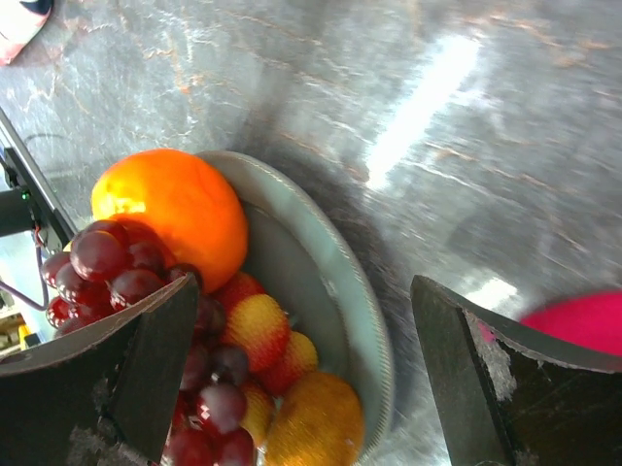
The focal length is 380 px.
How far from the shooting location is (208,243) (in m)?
0.186

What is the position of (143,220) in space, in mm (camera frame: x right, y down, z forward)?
(-77, -6, 176)

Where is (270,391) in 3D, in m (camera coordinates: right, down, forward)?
(-0.021, 0.086, 0.207)

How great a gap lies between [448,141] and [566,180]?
4.3 centimetres

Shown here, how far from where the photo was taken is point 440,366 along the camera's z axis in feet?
0.389

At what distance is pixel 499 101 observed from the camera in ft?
0.443

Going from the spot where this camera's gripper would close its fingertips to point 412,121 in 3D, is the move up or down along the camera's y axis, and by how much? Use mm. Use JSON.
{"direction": "up", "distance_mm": 67}

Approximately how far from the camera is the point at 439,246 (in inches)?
6.54

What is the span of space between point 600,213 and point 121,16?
1.040ft

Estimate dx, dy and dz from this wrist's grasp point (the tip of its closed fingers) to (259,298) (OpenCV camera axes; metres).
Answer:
(-0.023, 0.012, 0.045)

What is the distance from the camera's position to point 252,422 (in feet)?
0.620

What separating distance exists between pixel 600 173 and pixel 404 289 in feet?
0.301

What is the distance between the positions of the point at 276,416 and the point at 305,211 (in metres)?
0.103

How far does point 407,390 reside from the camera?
20.2 centimetres

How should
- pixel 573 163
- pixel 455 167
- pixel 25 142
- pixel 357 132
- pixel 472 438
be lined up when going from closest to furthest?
1. pixel 472 438
2. pixel 573 163
3. pixel 455 167
4. pixel 357 132
5. pixel 25 142

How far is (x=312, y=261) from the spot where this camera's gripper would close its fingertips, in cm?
5.4

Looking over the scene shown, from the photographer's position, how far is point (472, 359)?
0.315 ft

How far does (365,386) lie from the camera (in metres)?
0.194

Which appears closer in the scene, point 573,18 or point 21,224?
point 573,18

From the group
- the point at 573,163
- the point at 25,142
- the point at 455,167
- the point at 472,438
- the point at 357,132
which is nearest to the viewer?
the point at 472,438

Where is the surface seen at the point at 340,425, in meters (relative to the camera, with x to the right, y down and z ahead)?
(0.014, 0.086, 0.170)

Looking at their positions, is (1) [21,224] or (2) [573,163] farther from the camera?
(1) [21,224]

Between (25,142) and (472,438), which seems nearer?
(472,438)

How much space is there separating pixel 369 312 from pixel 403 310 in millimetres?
23

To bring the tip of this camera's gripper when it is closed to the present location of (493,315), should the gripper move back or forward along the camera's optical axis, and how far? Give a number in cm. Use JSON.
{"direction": "back", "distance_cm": 4.7}

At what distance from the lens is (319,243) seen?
7.34 inches

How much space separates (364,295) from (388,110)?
0.271 ft
